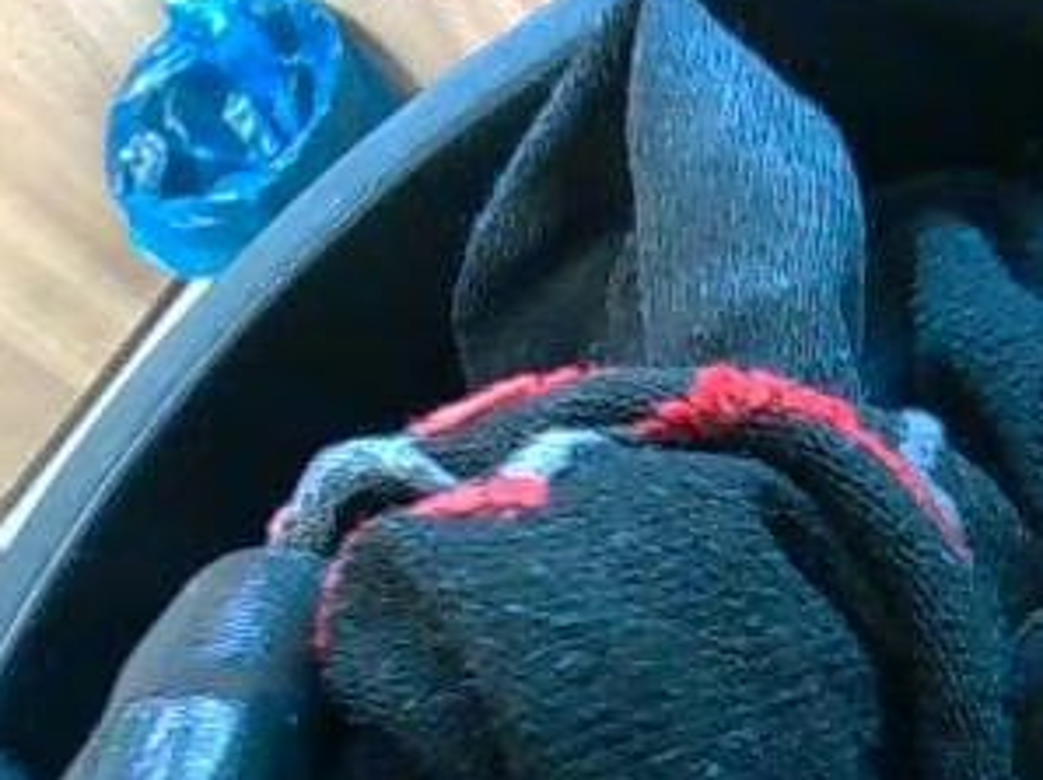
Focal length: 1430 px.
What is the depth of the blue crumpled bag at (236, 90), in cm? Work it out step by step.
Actual span ≈ 22.1 cm
Edges: (114, 204), (327, 6)
Span in the image = √((327 - 114)² + (204 - 6)²) = 291 px
Depth = focal length × actual span / span in the image = 1430 × 22.1 / 291 = 108.6 cm
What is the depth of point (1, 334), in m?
1.17
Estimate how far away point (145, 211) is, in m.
1.07
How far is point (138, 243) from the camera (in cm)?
108.9
